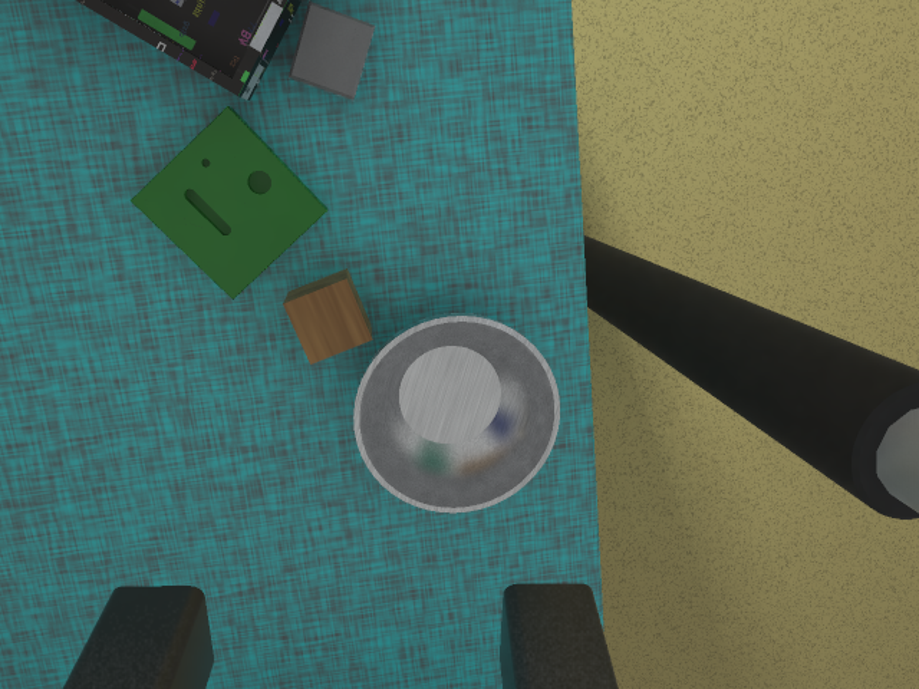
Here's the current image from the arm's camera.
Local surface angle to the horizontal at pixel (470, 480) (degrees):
58°
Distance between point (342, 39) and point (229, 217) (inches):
4 in
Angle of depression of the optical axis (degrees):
74°
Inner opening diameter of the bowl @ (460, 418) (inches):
4 in
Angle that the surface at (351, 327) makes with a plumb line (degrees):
90°
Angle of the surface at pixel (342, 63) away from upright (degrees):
90°
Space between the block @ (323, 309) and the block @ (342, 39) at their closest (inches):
3 in
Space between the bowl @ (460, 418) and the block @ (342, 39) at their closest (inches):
4 in
